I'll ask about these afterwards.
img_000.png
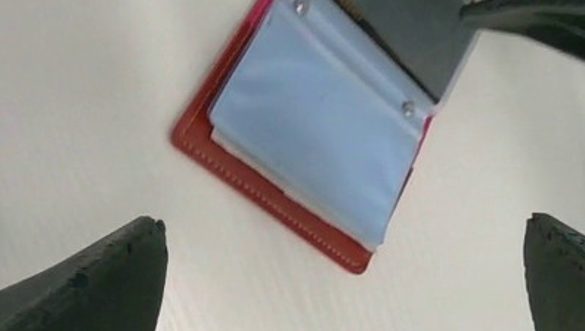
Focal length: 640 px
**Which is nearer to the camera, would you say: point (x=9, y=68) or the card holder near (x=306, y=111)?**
point (x=9, y=68)

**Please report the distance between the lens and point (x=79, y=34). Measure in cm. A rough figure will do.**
22 cm

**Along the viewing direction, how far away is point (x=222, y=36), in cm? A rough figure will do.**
25 cm

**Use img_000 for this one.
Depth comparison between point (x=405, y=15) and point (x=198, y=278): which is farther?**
point (x=405, y=15)

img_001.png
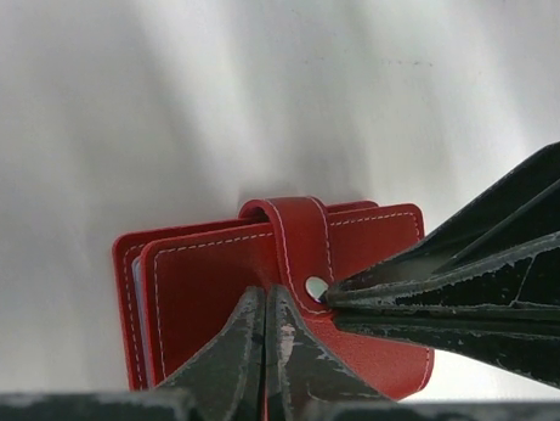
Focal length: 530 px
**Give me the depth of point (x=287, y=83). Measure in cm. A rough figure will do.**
19 cm

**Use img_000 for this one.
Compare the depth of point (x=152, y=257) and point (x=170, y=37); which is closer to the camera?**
point (x=152, y=257)

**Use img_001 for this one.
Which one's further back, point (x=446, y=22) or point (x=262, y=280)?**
point (x=446, y=22)

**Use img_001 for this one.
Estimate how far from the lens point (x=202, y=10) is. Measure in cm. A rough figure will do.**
17 cm

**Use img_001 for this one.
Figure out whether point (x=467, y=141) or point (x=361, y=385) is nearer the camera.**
point (x=361, y=385)

